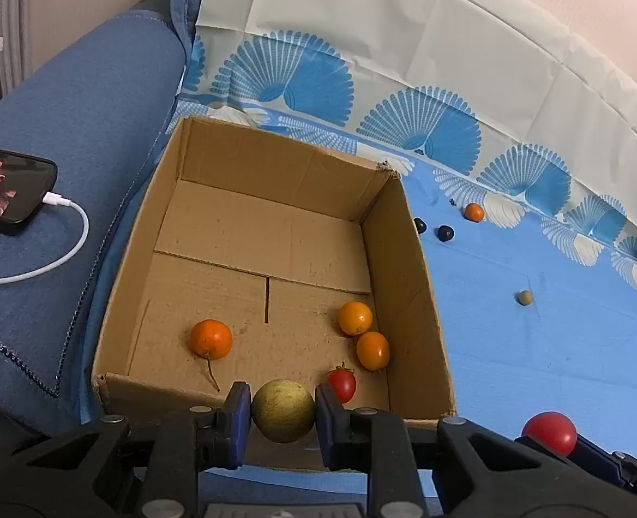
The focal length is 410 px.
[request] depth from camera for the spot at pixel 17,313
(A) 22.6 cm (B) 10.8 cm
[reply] A
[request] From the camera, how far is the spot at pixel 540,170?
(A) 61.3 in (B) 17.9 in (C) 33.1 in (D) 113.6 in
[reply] C
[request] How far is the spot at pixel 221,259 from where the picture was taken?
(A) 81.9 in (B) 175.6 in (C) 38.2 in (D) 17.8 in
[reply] D
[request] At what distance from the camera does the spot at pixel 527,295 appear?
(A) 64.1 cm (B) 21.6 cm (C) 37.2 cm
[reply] A
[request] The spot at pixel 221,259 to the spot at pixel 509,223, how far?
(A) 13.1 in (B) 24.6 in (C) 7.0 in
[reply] B
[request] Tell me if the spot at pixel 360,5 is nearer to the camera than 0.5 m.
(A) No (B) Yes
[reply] A
